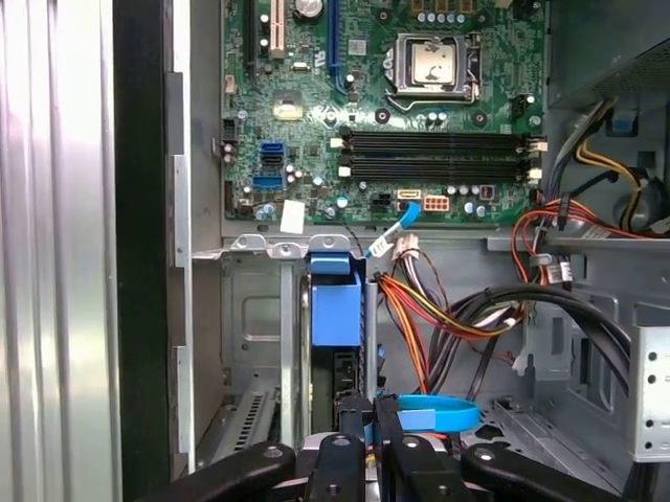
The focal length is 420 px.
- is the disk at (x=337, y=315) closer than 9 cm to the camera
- No.
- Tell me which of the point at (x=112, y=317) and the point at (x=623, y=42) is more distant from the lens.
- The point at (x=112, y=317).
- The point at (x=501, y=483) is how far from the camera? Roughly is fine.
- About 10 cm.
